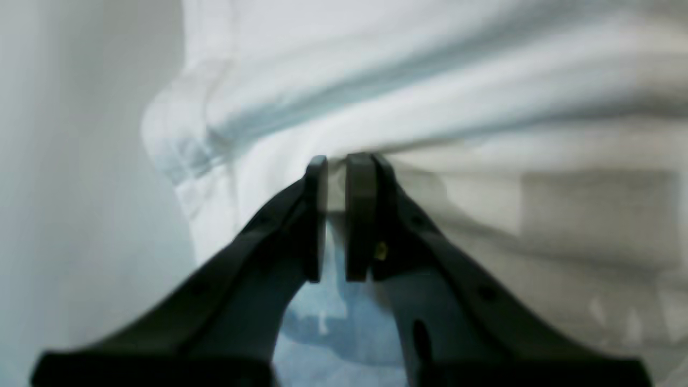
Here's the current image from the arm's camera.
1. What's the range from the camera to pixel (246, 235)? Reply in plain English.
I'd estimate 8.0 centimeters.
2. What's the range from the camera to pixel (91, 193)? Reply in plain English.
I'd estimate 15.7 centimeters.
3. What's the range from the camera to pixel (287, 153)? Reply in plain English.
I'd estimate 13.6 centimeters.
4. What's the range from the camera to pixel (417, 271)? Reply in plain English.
I'd estimate 8.1 centimeters.
